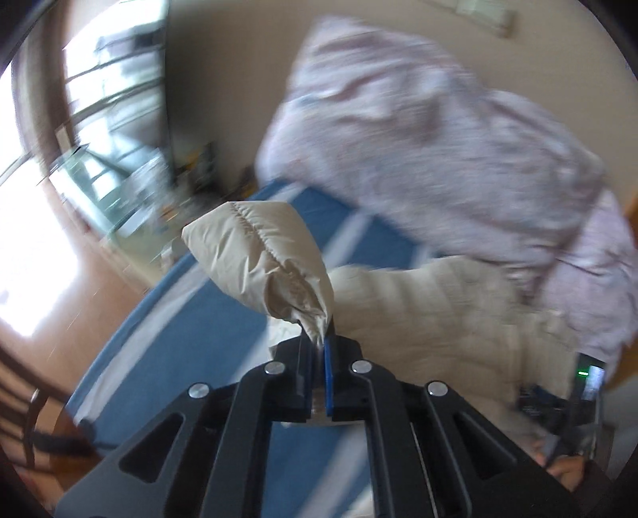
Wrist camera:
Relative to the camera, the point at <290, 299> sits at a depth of 109 mm.
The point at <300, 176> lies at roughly 386 mm from the camera.
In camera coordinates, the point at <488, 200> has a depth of 317 mm.
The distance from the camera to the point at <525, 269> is 337 mm.
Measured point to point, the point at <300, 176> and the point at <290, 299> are 319 mm apart.
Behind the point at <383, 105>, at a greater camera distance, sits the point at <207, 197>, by 470 mm.
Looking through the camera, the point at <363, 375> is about 73 mm away.
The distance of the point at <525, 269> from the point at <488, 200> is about 161 mm.
